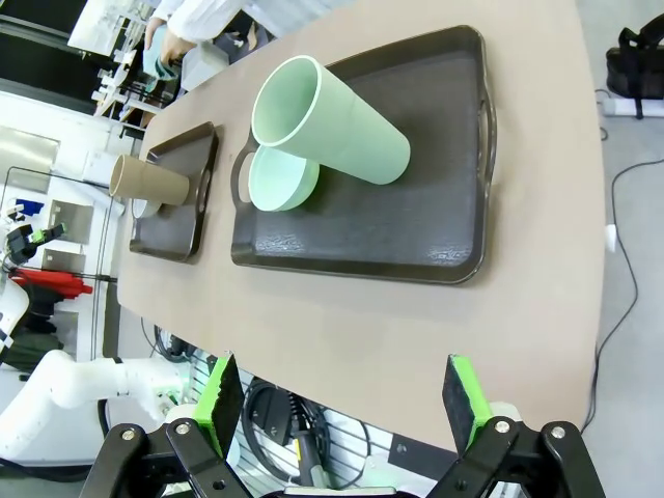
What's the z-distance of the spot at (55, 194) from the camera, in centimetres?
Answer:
~324.5 cm
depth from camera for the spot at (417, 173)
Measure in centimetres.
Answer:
~39.3 cm
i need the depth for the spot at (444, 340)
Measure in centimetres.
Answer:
~35.3 cm
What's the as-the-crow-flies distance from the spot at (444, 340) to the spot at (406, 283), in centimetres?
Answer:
~7.3 cm
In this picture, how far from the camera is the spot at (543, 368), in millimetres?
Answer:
~285 mm
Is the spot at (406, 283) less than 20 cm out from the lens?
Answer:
no
